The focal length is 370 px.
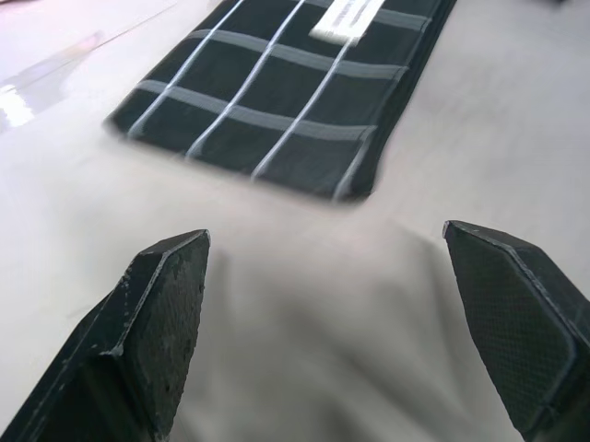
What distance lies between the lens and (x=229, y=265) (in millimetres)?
118

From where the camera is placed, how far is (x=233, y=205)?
0.13 m

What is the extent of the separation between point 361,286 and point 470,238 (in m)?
0.04

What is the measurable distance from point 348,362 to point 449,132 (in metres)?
0.10

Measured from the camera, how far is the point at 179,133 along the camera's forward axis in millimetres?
149

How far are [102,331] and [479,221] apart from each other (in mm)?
109

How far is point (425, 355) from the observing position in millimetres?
98

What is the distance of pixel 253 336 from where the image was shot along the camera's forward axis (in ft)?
0.35

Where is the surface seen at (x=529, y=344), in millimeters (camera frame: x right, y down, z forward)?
(42, 21, 64)

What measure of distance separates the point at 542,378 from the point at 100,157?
16.7cm

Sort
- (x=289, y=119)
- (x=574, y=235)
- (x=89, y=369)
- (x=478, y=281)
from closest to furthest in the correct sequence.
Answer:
(x=89, y=369) → (x=478, y=281) → (x=574, y=235) → (x=289, y=119)

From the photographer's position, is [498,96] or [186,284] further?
[498,96]

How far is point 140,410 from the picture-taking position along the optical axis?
62 mm

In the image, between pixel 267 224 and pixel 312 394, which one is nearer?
pixel 312 394

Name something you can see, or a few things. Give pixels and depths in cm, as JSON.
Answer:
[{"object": "pouch", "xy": [286, 87], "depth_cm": 15.0}]

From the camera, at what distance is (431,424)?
9.0 centimetres

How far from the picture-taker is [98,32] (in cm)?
24.5

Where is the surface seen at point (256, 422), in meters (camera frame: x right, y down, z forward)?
(-0.010, 0.051, 0.093)
